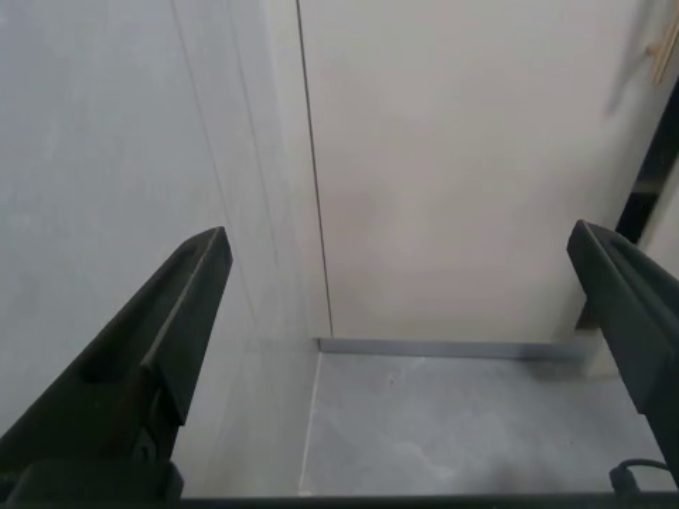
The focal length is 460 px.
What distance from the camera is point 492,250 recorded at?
0.645 meters

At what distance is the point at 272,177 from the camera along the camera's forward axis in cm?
50.4

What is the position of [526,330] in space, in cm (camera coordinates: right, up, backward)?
(30.9, -12.5, -74.3)

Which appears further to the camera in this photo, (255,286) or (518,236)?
(518,236)

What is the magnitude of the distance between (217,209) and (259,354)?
0.602 ft

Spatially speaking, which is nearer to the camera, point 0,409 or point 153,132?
point 0,409

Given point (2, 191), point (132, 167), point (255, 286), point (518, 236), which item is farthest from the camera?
point (518, 236)

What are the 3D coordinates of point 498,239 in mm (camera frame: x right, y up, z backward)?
(222, 21, -631)

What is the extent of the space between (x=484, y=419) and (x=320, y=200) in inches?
18.89

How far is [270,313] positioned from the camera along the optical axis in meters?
0.509

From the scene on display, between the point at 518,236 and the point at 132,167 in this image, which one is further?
the point at 518,236

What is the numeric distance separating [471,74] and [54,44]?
0.421 m

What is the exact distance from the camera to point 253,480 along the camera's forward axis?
46.1cm

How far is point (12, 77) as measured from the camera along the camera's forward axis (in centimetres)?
16.1

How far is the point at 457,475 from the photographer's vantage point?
70.9 cm

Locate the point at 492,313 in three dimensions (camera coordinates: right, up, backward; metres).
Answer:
(0.246, -0.094, -0.725)

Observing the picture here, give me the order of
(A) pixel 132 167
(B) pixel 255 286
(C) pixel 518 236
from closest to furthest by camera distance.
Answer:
1. (A) pixel 132 167
2. (B) pixel 255 286
3. (C) pixel 518 236

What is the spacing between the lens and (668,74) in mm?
472

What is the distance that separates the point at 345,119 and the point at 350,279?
25.2 centimetres

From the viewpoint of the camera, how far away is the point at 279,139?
54.3 centimetres

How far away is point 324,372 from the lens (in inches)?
33.49

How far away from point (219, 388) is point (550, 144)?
0.453 metres

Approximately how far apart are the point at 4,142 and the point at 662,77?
56.7 cm
